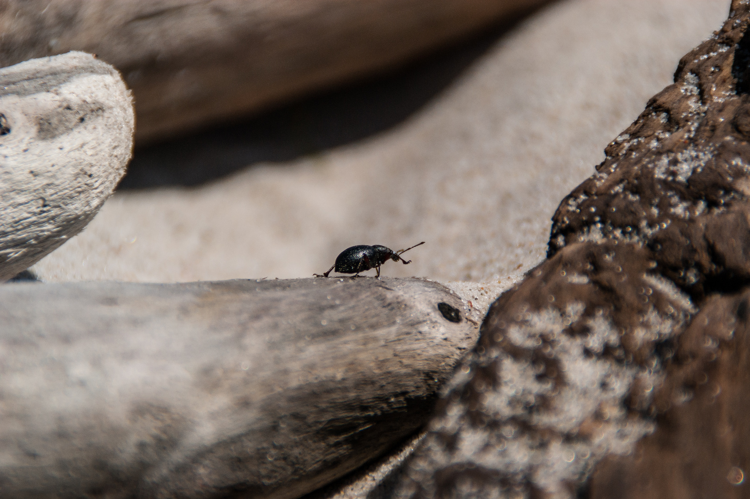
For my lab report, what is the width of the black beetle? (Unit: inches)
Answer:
My estimate is 0.2 inches.
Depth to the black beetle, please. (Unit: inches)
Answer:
Looks like 3.3 inches.
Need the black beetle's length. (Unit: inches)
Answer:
It's 0.7 inches long.
